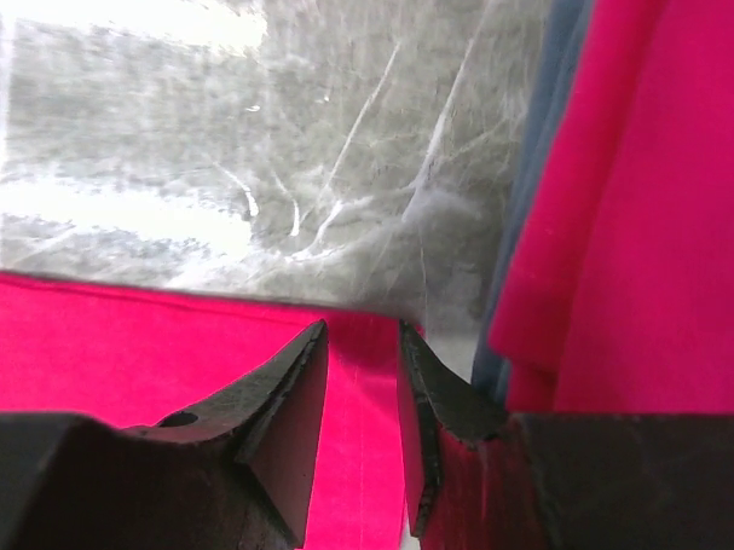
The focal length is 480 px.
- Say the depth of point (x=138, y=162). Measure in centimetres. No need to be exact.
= 14
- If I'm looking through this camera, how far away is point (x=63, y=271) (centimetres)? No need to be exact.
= 16
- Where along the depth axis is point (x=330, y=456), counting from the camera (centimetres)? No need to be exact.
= 19
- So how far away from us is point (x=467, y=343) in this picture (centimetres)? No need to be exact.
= 16
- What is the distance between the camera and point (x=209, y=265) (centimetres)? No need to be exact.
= 16
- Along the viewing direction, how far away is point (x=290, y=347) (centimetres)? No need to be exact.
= 12
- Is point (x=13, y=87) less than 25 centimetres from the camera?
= yes
